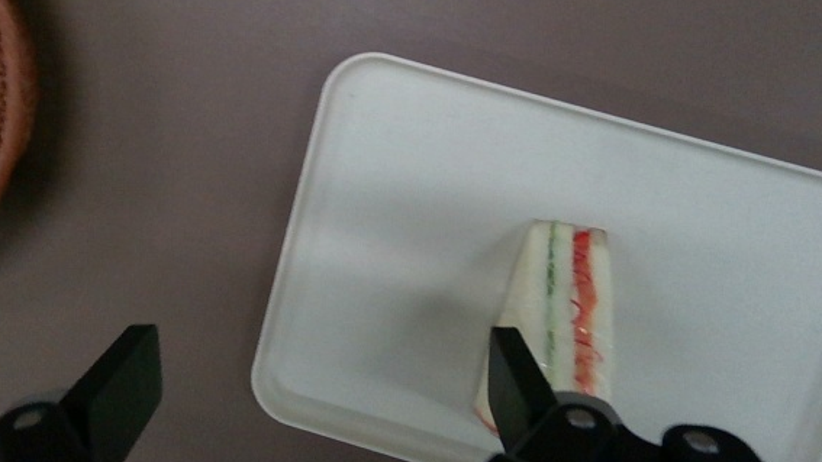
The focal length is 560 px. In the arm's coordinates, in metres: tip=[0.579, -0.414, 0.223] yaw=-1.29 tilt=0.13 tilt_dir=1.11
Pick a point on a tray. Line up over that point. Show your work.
Tray: pixel (396, 235)
Going straight down, the gripper lands at: (380, 205)
Error right in the image ~ 0.011 m
Error up in the image ~ -0.021 m
Image right, in the arm's axes = (cos(yaw), sin(yaw)) = (cos(-1.29), sin(-1.29)) = (0.277, -0.961)
Image up, in the arm's axes = (-sin(yaw), cos(yaw)) = (0.961, 0.277)
Move = error right * image right + error up * image up = 0.011 * (0.277, -0.961) + (-0.021) * (0.961, 0.277) = (-0.017, -0.016) m
Target = tip + move = (0.579, -0.414) + (-0.017, -0.016) = (0.562, -0.430) m
Distance to move = sqrt((-0.017)**2 + (-0.016)**2) = 0.023 m
Lined up before moving (within 0.02 m)? 0.023 >= 0.02, so no
